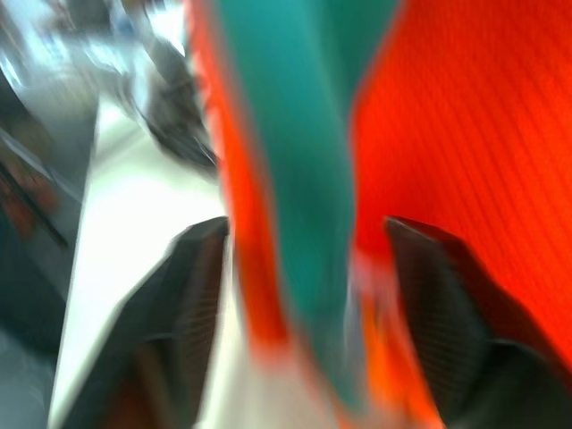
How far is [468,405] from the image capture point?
0.063 m

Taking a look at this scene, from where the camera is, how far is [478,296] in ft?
0.207

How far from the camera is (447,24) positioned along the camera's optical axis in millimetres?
121

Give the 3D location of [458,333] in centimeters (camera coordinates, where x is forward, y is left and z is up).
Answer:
(6.4, -3.2, -2.2)

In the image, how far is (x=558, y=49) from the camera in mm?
104

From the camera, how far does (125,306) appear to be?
0.066 meters

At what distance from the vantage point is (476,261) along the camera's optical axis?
0.231 ft

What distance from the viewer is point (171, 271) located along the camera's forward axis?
0.241 ft

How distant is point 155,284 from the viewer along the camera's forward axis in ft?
0.232

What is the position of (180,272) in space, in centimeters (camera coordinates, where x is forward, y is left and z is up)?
(7.2, 2.0, -1.2)

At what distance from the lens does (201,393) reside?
76 mm
